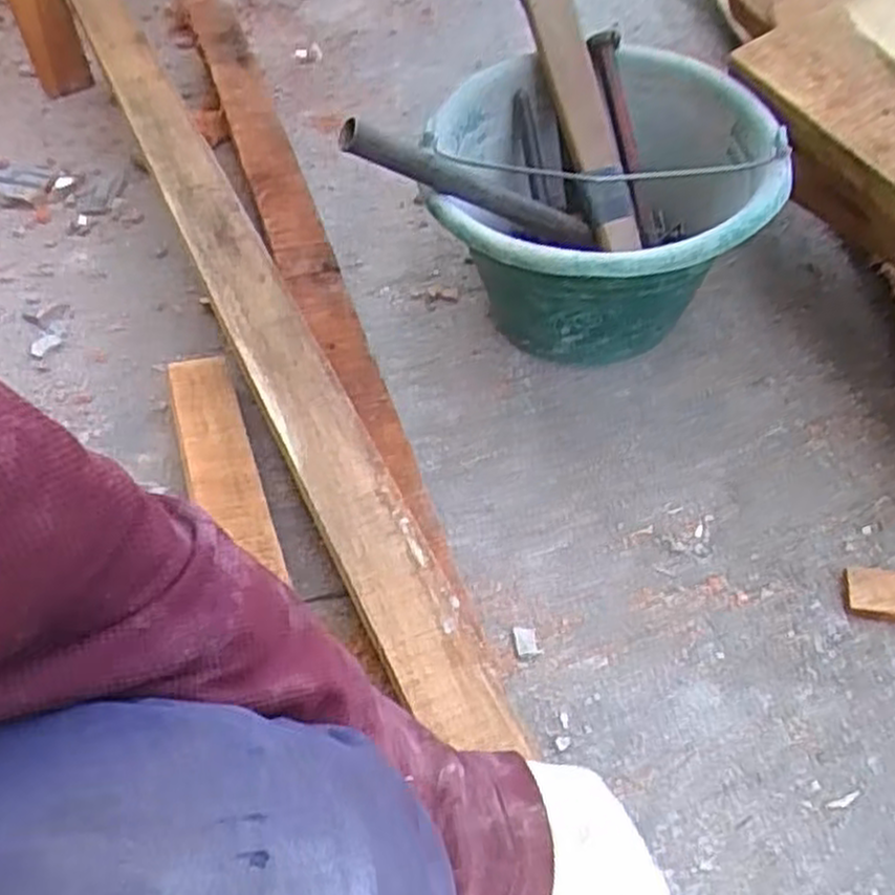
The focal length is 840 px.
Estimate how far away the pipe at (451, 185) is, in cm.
61.1
